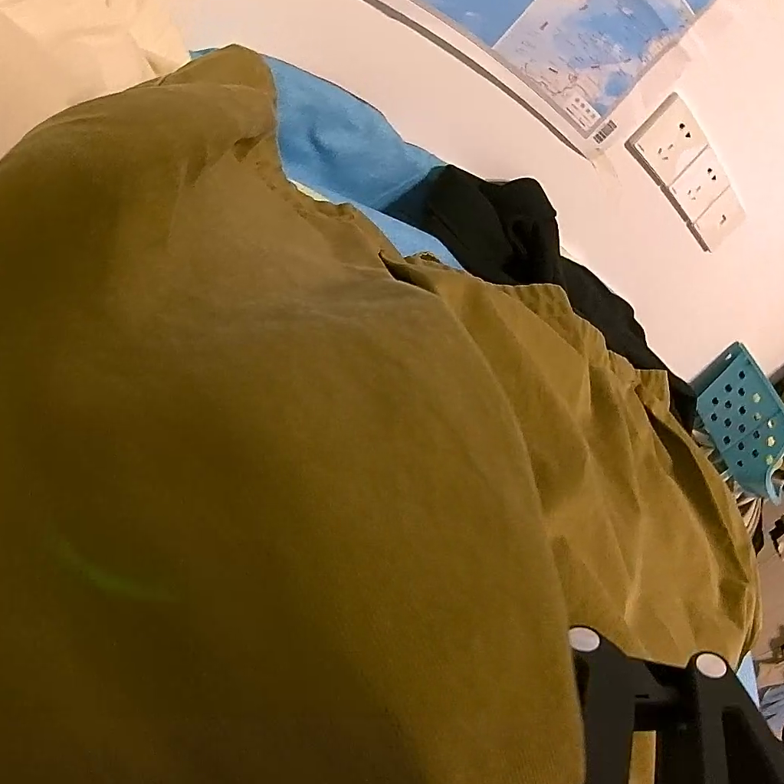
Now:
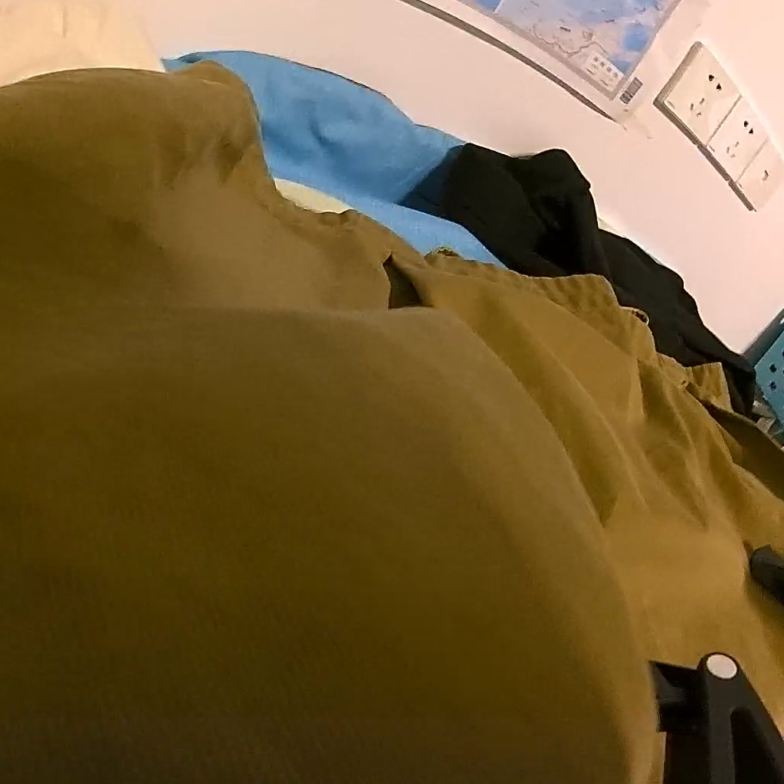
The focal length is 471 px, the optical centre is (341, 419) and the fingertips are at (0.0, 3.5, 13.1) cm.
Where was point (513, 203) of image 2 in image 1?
[485, 224]
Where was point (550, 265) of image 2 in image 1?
[513, 283]
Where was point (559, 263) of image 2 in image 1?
[521, 282]
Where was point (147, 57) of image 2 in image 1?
[178, 45]
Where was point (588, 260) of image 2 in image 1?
[547, 282]
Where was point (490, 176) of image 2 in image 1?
[467, 197]
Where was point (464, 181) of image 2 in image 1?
[443, 199]
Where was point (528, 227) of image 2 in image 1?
[497, 250]
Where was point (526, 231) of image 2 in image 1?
[494, 253]
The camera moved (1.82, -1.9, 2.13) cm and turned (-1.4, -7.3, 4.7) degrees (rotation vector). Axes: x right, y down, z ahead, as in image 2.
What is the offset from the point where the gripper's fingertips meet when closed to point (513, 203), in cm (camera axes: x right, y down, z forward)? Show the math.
Same point in image 1: (485, 224)
Lens distortion: too large to triangulate
Depth by eye ~ 27.8 cm
Right of the camera ~ 11.5 cm
Down from the camera ~ -14.6 cm
Offset = (right, down, depth) - fingertips = (11.5, -14.6, 27.8) - (0.0, 3.5, 13.1) = (11.5, -18.1, 14.7) cm
If I closed now, would that point be between the fingertips? no
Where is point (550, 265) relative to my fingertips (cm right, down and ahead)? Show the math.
Same point in image 1: (513, 283)
Lens distortion: too large to triangulate
Depth by eye ~ 28.1 cm
Right of the camera ~ 14.0 cm
Down from the camera ~ -10.3 cm
Offset = (right, down, depth) - fingertips = (14.0, -10.3, 28.1) - (0.0, 3.5, 13.1) = (14.0, -13.8, 15.0) cm
If I closed now, would that point be between the fingertips? no
